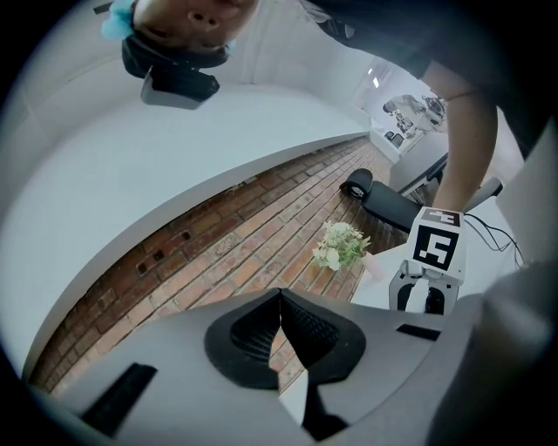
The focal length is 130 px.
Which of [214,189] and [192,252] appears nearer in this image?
[192,252]

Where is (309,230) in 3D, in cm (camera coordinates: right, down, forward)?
(13.0, 3.1, 56.7)

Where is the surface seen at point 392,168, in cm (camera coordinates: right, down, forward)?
(169.1, -81.9, 151.9)

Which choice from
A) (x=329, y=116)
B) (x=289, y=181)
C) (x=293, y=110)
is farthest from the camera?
(x=329, y=116)

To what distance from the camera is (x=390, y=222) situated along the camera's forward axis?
0.519m

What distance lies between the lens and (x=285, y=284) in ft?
1.415

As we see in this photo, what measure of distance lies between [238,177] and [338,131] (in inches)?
44.82

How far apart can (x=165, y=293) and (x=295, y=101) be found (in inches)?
73.24

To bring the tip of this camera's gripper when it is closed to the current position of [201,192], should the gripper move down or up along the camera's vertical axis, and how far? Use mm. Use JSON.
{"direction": "up", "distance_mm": 154}

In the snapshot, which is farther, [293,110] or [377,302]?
[293,110]

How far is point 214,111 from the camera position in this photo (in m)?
0.593

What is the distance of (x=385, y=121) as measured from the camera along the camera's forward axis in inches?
112.57

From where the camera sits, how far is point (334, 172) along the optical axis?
870 millimetres

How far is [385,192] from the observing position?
0.717 meters

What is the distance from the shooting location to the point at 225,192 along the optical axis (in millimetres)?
519

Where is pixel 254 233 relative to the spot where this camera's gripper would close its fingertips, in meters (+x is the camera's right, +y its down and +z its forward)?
(-0.101, -0.014, 0.369)

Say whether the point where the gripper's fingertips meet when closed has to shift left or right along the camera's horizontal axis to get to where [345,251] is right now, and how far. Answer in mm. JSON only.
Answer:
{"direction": "right", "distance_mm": 211}

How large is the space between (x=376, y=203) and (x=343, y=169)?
47.6cm

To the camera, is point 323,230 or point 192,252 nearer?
point 192,252

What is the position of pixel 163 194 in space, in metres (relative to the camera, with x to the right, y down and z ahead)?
(-0.332, -0.082, 0.302)

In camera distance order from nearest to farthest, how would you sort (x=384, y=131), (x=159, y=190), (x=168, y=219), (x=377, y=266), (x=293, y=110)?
(x=159, y=190), (x=168, y=219), (x=377, y=266), (x=293, y=110), (x=384, y=131)

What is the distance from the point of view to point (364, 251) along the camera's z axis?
436mm

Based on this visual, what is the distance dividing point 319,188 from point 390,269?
1.757ft

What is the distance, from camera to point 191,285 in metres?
0.337

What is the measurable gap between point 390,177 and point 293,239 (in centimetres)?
173.3

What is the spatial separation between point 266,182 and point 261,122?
1.300 feet

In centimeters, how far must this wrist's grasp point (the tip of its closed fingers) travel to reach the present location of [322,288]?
43.8
